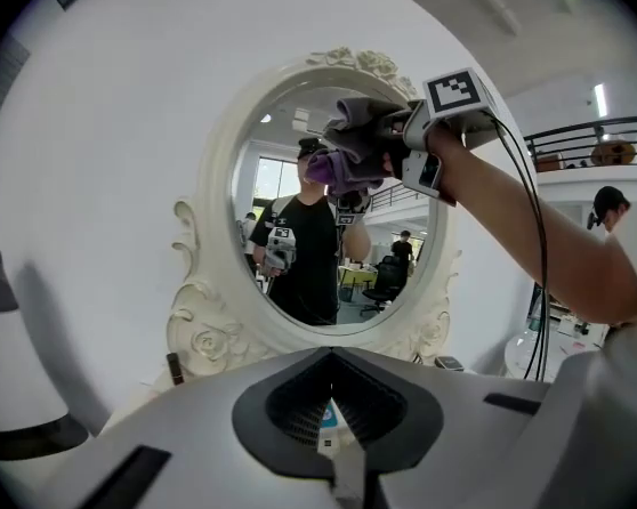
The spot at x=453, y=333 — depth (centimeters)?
Roughly 39.6 cm.

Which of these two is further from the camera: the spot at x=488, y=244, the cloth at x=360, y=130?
The spot at x=488, y=244.

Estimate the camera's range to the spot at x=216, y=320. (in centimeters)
Roughly 25.2 cm.

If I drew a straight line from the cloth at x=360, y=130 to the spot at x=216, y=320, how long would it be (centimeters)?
Roughly 38.0 cm.

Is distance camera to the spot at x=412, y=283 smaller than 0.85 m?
Yep.

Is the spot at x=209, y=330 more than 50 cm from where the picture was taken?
Nope.

